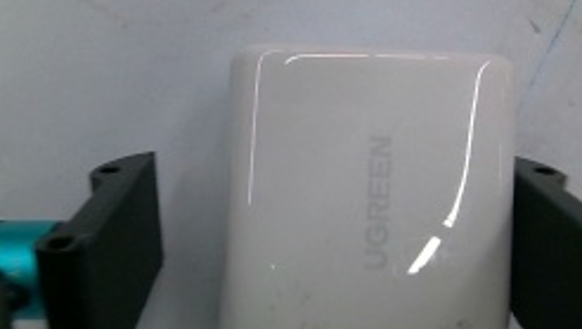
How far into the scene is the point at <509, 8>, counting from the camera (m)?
about 0.111 metres
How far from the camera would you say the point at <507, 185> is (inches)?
about 2.9 inches
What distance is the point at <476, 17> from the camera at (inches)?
about 4.4 inches
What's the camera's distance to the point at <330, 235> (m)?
about 0.079 metres
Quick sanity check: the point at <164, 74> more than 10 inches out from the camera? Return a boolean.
false
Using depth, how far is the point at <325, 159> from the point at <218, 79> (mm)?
about 37 millimetres
